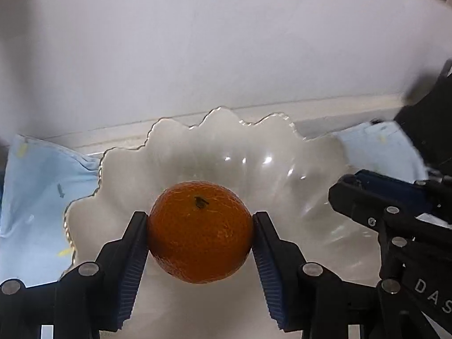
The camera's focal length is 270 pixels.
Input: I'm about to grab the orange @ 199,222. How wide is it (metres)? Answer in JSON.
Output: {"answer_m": 0.042}
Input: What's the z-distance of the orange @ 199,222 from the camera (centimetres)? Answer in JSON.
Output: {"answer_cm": 9.8}
